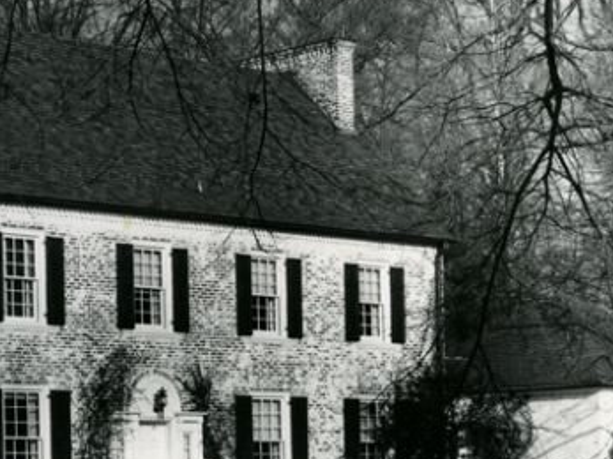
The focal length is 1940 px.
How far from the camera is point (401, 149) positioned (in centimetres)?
4537

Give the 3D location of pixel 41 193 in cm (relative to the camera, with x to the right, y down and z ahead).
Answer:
(-417, -57, 3050)

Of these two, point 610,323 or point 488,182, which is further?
point 610,323

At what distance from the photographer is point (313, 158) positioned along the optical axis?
36.9m

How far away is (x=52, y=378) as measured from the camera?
3079 cm

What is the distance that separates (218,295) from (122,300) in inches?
90.6

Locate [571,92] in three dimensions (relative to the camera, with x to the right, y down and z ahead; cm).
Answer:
(126, -66, 954)

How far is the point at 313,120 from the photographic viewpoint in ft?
129

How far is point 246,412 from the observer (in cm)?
3397

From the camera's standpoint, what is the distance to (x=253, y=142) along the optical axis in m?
34.8

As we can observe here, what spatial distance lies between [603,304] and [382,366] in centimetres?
440

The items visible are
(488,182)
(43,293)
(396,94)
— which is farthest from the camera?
(396,94)

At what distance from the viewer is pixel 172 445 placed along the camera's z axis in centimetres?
3236

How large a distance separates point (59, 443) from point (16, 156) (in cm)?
464

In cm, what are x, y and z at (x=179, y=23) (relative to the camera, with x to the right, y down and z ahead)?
(-56, -91, 859)

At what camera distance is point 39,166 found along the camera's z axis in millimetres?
30799

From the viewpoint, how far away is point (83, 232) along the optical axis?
3147cm

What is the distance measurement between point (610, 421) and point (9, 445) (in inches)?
543

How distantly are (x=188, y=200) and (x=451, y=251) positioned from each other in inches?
286

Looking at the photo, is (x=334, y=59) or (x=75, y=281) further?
(x=334, y=59)

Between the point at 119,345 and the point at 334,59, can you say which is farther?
the point at 334,59

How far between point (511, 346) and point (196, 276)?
9.75 metres

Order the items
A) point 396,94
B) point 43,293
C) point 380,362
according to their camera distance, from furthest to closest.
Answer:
1. point 396,94
2. point 380,362
3. point 43,293
